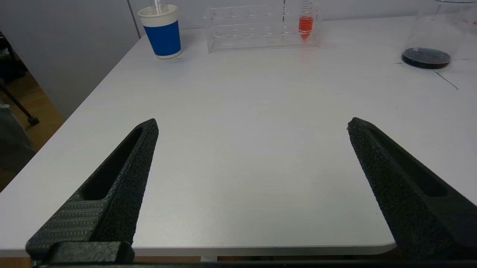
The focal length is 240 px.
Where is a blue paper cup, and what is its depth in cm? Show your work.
Position in the image: (159, 21)
Opposite edges: (147, 34), (179, 30)
Size in the image = sqrt((179 - 147)^2 + (34 - 30)^2) = 32 px
True size ≈ 6.4 cm
Distance from the camera = focal length * true size / size in the image = 240 * 6.4 / 32 = 48.0 cm
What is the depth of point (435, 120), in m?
0.304
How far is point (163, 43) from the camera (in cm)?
49.7
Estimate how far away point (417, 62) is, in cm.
40.3
